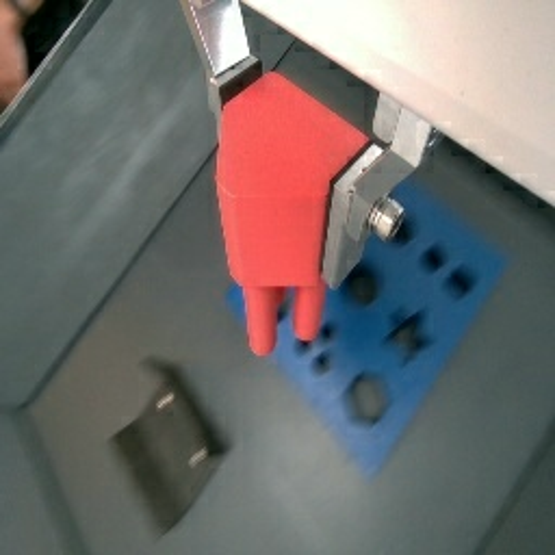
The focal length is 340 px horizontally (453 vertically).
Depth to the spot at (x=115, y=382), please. That's 0.504 m.
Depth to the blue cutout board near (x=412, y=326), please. That's 0.402 m.
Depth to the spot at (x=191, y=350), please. That's 0.484 m.
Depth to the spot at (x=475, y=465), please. That's 0.369 m.
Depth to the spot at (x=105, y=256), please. That's 0.524 m.
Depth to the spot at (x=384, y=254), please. That's 0.394 m.
